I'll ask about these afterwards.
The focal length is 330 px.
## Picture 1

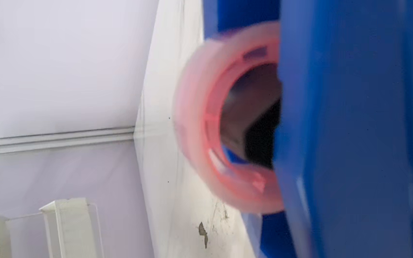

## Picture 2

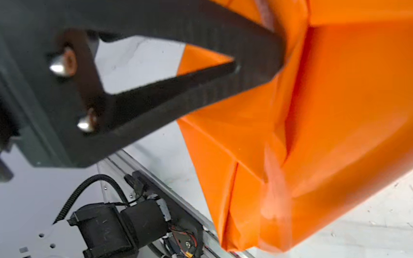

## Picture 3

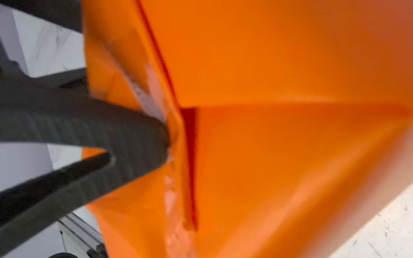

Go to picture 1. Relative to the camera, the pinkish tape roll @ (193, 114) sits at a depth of 7.3 centimeters.
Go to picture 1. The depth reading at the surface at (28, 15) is 47.0 centimeters.
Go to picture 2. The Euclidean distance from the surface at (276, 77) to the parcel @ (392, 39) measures 4.0 centimeters.
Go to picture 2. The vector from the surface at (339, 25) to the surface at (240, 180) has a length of 6.8 centimeters.
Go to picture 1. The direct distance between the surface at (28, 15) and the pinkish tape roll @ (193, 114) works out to 47.2 centimeters.
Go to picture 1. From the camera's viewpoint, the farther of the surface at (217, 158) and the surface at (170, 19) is the surface at (170, 19).
